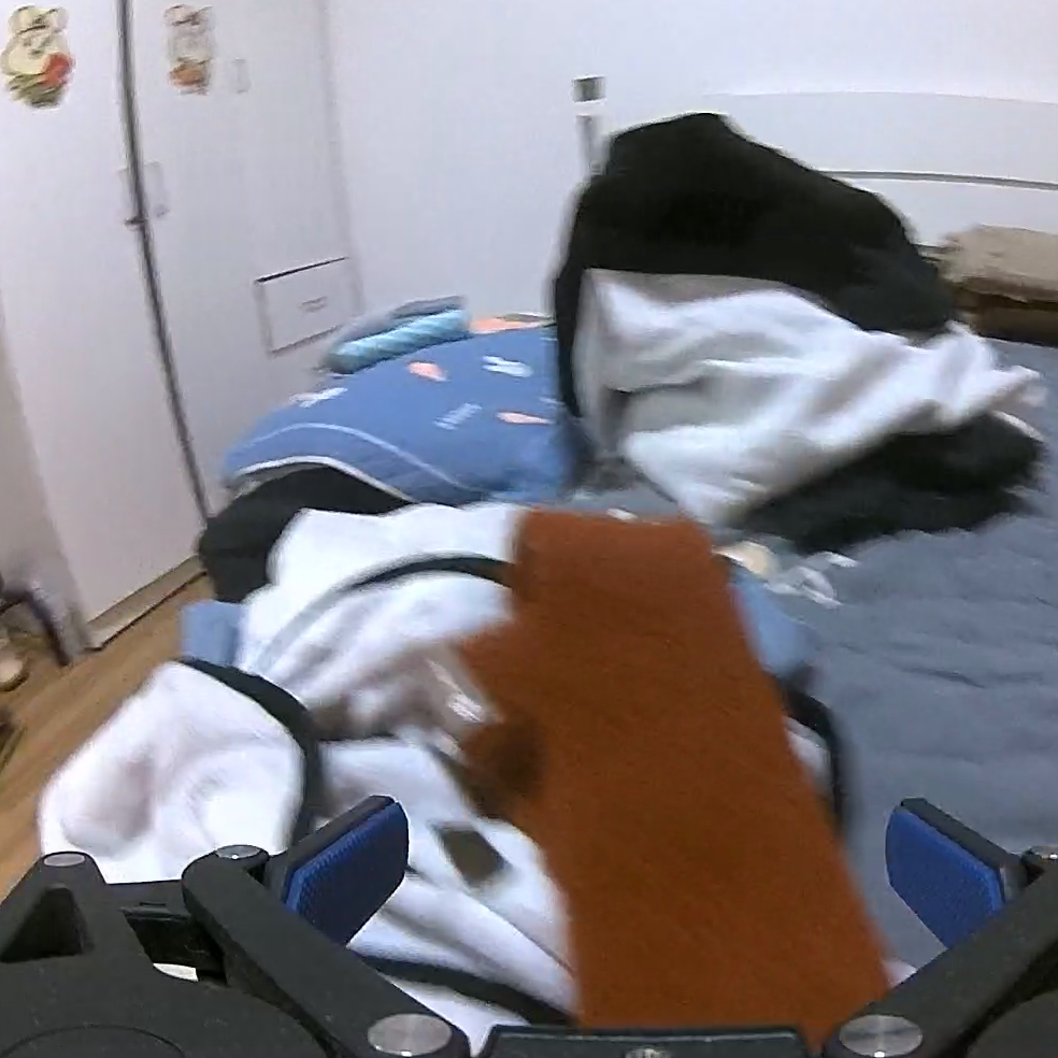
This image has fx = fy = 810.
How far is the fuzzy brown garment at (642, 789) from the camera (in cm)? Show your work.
Real size ~ 9.7 cm
Edges: (531, 836), (785, 730)
Size in the image = sqrt((785 - 531)**2 + (836 - 730)**2) = 275 px
Depth = focal length * real size / size in the image = 810 * 9.7 / 275 = 28.6 cm
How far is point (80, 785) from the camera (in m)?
0.293
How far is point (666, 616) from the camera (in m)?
0.300
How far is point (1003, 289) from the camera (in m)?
1.256
